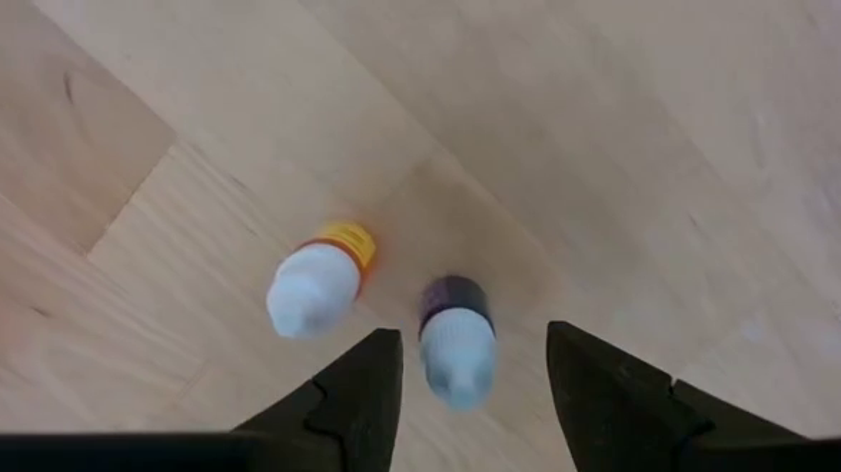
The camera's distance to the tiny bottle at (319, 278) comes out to 3.6 inches.
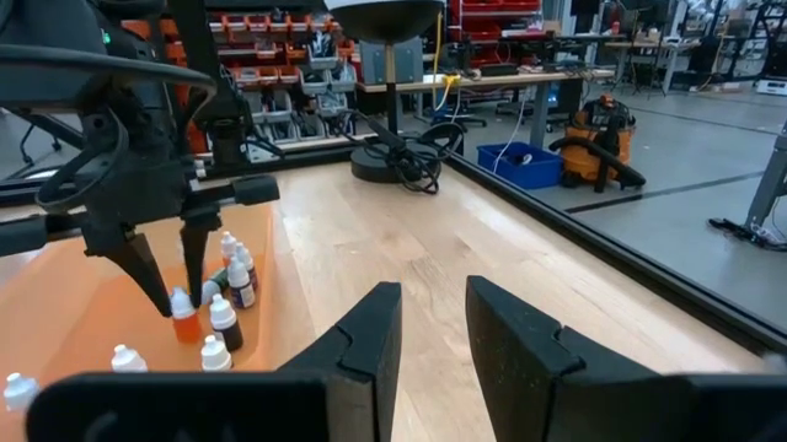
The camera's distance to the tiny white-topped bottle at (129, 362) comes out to 9.5 inches.
